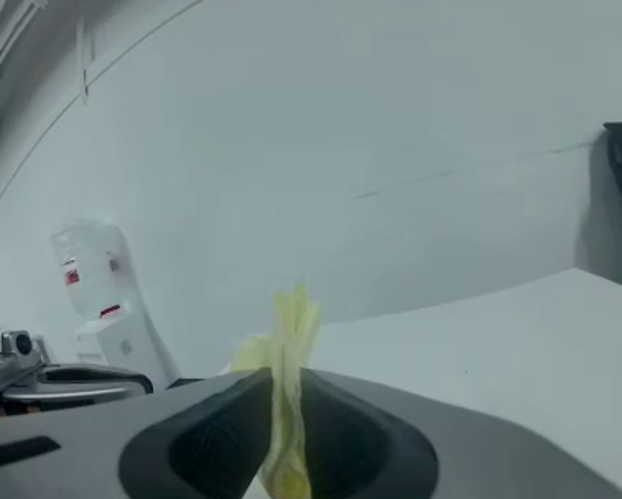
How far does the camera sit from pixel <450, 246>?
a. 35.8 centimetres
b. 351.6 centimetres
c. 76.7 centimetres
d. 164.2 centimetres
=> c
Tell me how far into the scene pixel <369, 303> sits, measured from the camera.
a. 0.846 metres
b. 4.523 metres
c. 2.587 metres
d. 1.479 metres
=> a
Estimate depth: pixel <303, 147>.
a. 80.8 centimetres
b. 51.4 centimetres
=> a
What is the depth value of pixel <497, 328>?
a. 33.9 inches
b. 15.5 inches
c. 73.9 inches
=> b
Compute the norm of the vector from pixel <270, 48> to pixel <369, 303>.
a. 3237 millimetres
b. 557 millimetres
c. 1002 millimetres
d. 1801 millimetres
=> c
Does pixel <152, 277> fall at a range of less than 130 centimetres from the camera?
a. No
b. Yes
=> b
